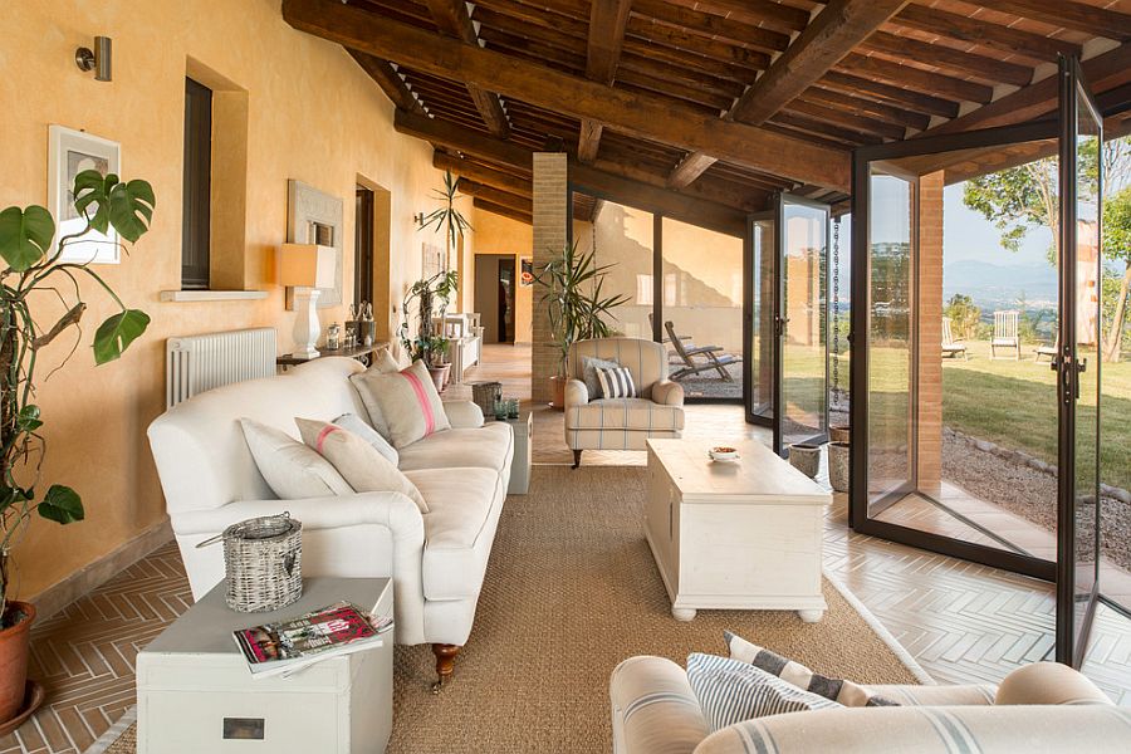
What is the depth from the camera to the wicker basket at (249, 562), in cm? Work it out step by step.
Edges: (195, 547), (302, 547)
Actual size parallel to the image plane ~ 27.3 cm
Apparent size = 302 - 195 = 107 px
Focal length ~ 820 px
Depth = focal length * actual size / apparent size = 820 * 27.3 / 107 = 209.2 cm
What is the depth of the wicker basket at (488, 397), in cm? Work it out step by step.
Edges: (487, 381), (487, 418)
Actual size parallel to the image plane ~ 24.3 cm
Apparent size = 418 - 381 = 37 px
Depth = focal length * actual size / apparent size = 820 * 24.3 / 37 = 538.5 cm
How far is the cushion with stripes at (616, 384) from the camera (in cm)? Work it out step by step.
Edges: (598, 381), (634, 381)
Actual size parallel to the image plane ~ 28.0 cm
Apparent size = 634 - 598 = 36 px
Depth = focal length * actual size / apparent size = 820 * 28.0 / 36 = 637.8 cm
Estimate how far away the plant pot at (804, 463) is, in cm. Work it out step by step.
Edges: (809, 444), (809, 478)
Actual size parallel to the image plane ~ 23.7 cm
Apparent size = 478 - 444 = 34 px
Depth = focal length * actual size / apparent size = 820 * 23.7 / 34 = 571.6 cm
